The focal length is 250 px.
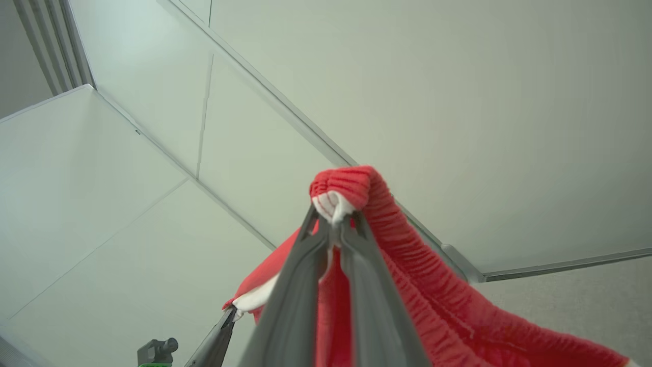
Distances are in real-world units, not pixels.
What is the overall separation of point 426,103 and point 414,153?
0.116 meters

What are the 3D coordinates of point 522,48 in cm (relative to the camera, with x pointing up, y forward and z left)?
(19.9, 36.4, -29.1)

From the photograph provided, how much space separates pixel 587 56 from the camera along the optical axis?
33.0 cm

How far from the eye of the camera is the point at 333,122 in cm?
61.6

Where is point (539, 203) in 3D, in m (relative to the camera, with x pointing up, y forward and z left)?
(-0.039, 0.487, -0.418)

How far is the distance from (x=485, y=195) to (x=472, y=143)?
13.1cm

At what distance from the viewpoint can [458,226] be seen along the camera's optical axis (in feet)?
2.049

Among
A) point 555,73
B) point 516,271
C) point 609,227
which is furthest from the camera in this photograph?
point 516,271

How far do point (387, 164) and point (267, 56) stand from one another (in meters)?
0.379

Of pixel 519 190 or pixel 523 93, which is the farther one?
pixel 519 190

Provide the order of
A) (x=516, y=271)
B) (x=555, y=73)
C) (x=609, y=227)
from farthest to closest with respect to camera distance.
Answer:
(x=516, y=271)
(x=609, y=227)
(x=555, y=73)

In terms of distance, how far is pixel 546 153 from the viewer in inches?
16.91

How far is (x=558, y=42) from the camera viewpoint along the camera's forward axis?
0.338 meters

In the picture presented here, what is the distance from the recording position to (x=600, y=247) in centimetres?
47.3

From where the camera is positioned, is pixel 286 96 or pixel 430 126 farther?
pixel 286 96

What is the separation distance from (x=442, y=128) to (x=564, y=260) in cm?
39.6

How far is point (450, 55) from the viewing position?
0.417 m

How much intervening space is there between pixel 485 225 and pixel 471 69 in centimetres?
35.8

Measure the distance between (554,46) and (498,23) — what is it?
3.26 inches

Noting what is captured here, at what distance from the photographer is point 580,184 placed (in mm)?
429

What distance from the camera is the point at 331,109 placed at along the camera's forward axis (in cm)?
59.6

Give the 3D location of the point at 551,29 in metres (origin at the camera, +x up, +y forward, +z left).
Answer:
(0.213, 0.334, -0.311)
